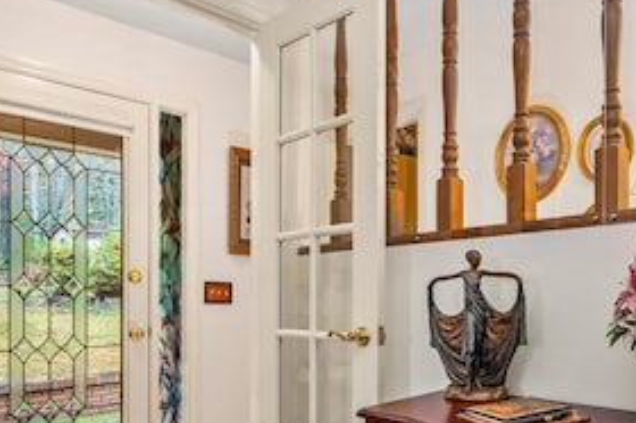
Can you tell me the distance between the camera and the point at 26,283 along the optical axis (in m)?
2.97

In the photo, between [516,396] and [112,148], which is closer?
[516,396]

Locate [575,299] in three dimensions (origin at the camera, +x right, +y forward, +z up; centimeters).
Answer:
(67, 142, -23)

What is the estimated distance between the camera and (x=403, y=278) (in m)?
1.91

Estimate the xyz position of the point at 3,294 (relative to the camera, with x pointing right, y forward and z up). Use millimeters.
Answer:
(-1458, 2911, -419)

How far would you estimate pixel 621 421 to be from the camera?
1.17m

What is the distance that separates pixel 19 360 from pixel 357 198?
2.00 m

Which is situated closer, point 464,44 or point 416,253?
point 416,253

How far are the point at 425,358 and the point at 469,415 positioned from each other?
0.56m

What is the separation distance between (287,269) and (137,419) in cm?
152

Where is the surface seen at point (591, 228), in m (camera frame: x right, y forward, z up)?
(0.70, 1.41, -0.05)

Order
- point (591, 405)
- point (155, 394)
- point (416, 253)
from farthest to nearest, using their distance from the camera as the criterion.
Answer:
point (155, 394) → point (416, 253) → point (591, 405)

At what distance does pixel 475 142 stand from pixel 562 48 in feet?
2.11

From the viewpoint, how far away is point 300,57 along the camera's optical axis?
91.1 inches

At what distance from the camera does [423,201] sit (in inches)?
147

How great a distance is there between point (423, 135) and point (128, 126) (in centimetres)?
166

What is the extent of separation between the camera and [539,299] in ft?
4.90

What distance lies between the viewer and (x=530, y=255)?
60.6 inches

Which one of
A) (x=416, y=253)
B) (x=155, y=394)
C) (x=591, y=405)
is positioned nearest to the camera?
(x=591, y=405)

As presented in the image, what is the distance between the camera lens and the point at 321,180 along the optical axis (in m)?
2.12

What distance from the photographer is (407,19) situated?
342 centimetres

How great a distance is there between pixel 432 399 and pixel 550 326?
0.38 metres

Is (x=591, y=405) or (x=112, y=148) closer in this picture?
(x=591, y=405)
